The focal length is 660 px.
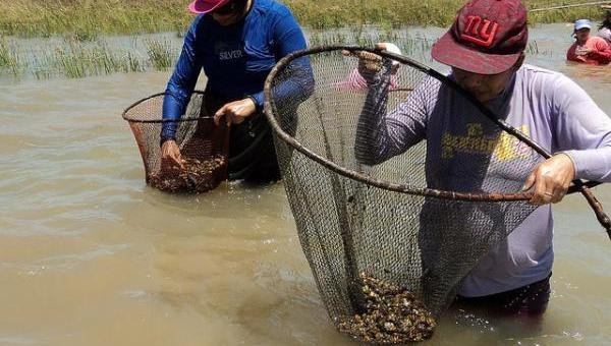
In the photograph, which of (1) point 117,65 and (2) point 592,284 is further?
(1) point 117,65

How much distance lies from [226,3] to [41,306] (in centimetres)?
194

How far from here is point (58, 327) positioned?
277 cm

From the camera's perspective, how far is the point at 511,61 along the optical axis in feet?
6.67

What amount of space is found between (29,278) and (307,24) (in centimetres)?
1636

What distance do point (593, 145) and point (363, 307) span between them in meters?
0.99

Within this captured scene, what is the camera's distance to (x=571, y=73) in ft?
35.4

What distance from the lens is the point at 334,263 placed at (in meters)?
2.39

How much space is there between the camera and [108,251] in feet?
11.6

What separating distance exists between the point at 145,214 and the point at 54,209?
0.59 metres

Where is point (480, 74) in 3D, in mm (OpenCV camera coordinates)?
(557, -313, 2107)

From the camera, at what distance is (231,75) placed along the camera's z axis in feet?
13.9

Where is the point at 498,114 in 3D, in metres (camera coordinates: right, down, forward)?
(0.67, -0.20, 2.29)

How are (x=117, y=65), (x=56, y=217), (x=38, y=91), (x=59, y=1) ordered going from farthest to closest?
1. (x=59, y=1)
2. (x=117, y=65)
3. (x=38, y=91)
4. (x=56, y=217)

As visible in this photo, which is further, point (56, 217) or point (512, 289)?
point (56, 217)

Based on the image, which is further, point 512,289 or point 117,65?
point 117,65

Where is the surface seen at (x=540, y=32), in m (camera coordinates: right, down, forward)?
(6.42, -3.86, 18.06)

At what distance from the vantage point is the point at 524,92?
2.21 metres

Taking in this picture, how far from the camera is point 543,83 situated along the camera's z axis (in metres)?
2.17

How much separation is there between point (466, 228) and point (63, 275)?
2.03 m

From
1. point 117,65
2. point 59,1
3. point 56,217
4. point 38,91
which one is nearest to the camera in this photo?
point 56,217

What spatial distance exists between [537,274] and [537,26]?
1852cm

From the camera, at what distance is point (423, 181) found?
2.71 metres
